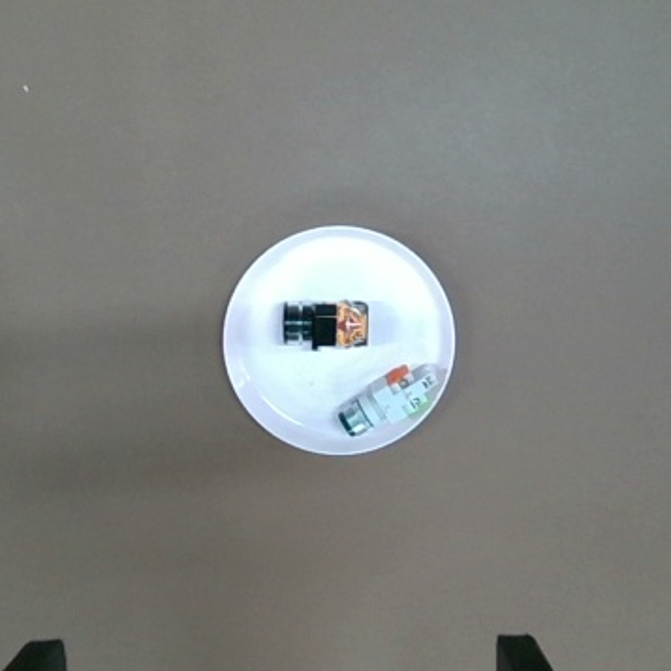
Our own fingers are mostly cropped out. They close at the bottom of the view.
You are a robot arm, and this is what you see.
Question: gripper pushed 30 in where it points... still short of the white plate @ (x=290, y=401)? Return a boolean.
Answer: false

